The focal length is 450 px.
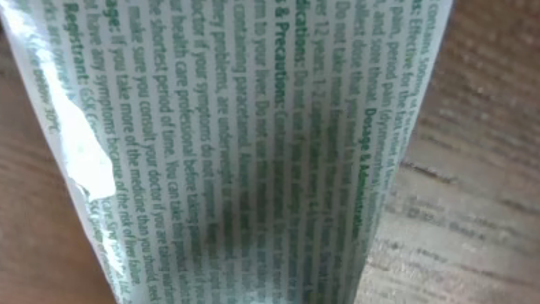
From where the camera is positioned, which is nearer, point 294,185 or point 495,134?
point 294,185

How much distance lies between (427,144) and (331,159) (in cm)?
4.5

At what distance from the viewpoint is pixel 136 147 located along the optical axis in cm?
5.6

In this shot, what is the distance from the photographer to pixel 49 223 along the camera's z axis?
0.333 ft

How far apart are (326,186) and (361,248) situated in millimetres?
13

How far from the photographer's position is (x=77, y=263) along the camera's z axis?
10.8cm

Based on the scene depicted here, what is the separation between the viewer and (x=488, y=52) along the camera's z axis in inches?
3.45

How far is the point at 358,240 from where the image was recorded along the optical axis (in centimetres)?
6.7

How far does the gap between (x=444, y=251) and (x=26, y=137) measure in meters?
0.101

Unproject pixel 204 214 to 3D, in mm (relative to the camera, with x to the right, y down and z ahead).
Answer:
(-9, 9, 61)

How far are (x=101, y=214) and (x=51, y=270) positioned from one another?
6.3 centimetres

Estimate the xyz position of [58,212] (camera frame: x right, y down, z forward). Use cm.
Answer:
(-4.9, 1.4, 10.0)

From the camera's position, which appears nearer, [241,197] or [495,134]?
[241,197]

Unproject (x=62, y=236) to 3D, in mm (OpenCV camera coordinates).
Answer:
(-50, 20, 103)

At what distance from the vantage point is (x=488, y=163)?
0.328 ft

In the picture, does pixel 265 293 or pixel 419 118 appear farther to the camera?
pixel 419 118

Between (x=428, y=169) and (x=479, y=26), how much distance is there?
3.1cm

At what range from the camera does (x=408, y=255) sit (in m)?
0.112

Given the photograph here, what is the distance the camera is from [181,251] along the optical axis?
6.4cm

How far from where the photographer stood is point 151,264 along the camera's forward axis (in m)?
0.064

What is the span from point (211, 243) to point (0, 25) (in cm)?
5.7
